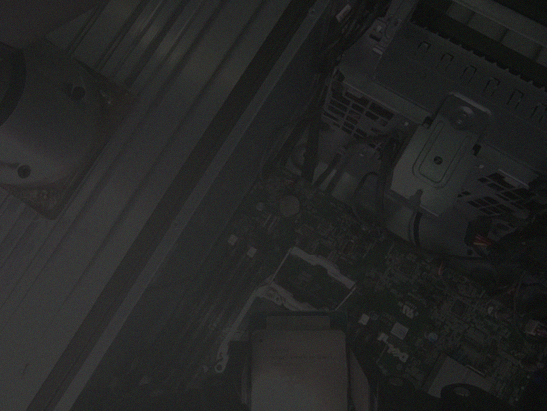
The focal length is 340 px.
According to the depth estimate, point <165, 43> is thirty-seven centimetres from the camera.
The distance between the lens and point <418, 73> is twenty-five centimetres.
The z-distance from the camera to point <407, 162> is twenty-four centimetres.
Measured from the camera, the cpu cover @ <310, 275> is thirty-two centimetres away.
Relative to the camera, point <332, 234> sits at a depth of thirty-two centimetres.
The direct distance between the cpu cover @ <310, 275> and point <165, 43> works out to thirty centimetres.
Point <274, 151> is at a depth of thirty-three centimetres.
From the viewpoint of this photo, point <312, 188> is thirty-two centimetres away.
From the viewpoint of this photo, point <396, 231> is thirty-three centimetres away.
